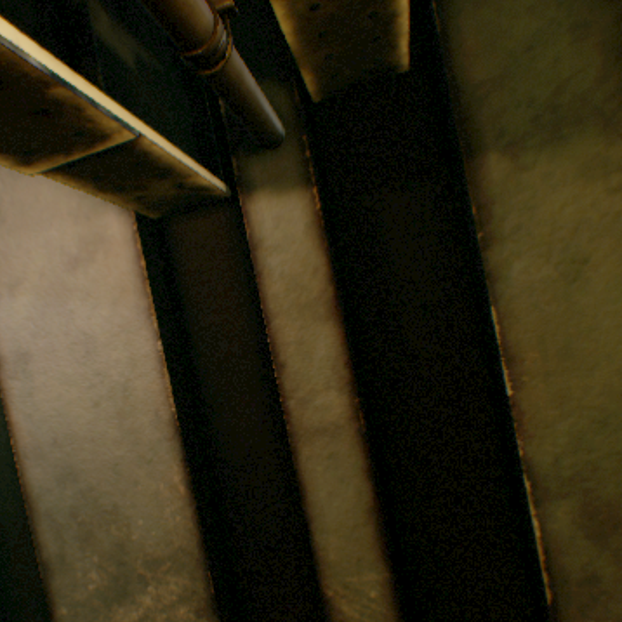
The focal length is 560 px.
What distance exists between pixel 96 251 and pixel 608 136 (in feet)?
11.2

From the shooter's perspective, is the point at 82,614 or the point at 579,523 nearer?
the point at 579,523

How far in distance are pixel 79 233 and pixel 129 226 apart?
439mm

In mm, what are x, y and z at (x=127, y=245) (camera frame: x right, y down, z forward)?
(-1410, -481, 4136)

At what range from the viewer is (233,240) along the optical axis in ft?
14.4

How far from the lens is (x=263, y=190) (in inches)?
156

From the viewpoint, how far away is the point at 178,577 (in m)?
4.03

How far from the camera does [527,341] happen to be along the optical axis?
3.70 metres

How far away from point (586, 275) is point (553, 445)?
41.4 inches

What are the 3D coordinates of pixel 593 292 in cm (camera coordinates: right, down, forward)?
(164, -7, 366)

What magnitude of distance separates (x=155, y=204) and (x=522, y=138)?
2421mm

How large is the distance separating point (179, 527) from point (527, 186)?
3327 mm

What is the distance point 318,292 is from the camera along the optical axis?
12.8ft

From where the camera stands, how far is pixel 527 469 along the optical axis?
3681 millimetres

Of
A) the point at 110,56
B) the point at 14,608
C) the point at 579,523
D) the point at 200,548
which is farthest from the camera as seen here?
the point at 14,608

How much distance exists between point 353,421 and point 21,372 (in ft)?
8.91

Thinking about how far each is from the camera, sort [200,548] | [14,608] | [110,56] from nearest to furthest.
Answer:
[110,56] < [200,548] < [14,608]

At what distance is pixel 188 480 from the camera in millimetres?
4032

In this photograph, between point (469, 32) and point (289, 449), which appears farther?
point (289, 449)

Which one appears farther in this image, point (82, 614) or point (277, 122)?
point (82, 614)

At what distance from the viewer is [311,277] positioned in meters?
3.90

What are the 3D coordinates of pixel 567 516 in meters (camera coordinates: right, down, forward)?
(1.57, 1.31, 3.64)

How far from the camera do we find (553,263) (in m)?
3.69
